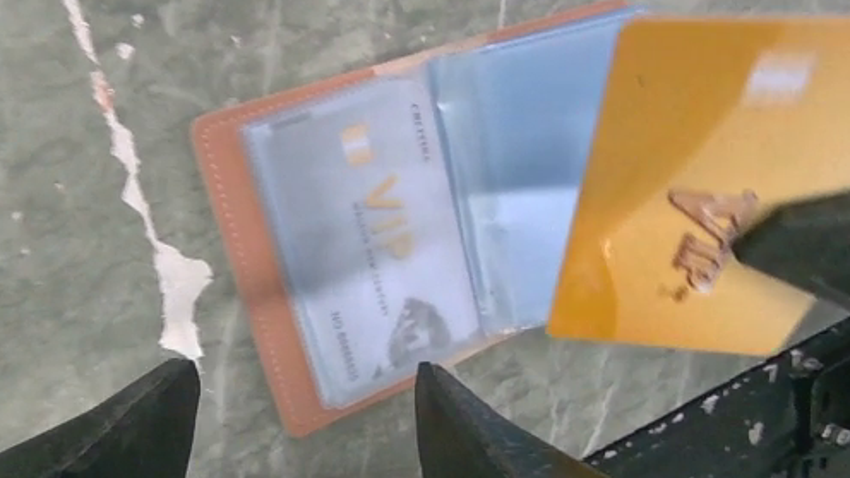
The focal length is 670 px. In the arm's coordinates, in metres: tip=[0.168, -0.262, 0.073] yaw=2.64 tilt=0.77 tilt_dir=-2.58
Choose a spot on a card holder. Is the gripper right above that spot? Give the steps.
Card holder: pixel (395, 197)
Going straight down, the gripper lands at: (249, 318)
Offset right in the picture ≈ 0.046 m
Offset up in the picture ≈ 0.035 m
Picture right, in the arm's axes = (cos(yaw), sin(yaw)) = (cos(2.64), sin(2.64)) = (-0.877, 0.481)
Picture up, in the arm's axes = (-sin(yaw), cos(yaw)) = (-0.481, -0.877)
Move = offset right × picture right + offset up × picture up = 0.046 × (-0.877, 0.481) + 0.035 × (-0.481, -0.877) = (-0.057, -0.009) m
Goal = tip + move = (0.168, -0.262) + (-0.057, -0.009) = (0.111, -0.271) m
Length of the move = √((-0.057)² + (-0.009)²) = 0.058 m
Lined up (within 0.02 m)? 0.058 ≥ 0.02, so no
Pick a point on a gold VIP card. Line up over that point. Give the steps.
Gold VIP card: pixel (734, 117)
Going straight down, the gripper lands at: (249, 318)
Offset right in the picture ≈ 0.056 m
Offset up in the picture ≈ 0.056 m
Picture right, in the arm's axes = (cos(yaw), sin(yaw)) = (cos(2.64), sin(2.64)) = (-0.877, 0.481)
Picture up, in the arm's axes = (-sin(yaw), cos(yaw)) = (-0.481, -0.877)
Move = offset right × picture right + offset up × picture up = 0.056 × (-0.877, 0.481) + 0.056 × (-0.481, -0.877) = (-0.076, -0.022) m
Goal = tip + move = (0.168, -0.262) + (-0.076, -0.022) = (0.092, -0.284) m
Length of the move = √((-0.076)² + (-0.022)²) = 0.079 m
Already lined up (within 0.02 m)? 0.079 ≥ 0.02, so no
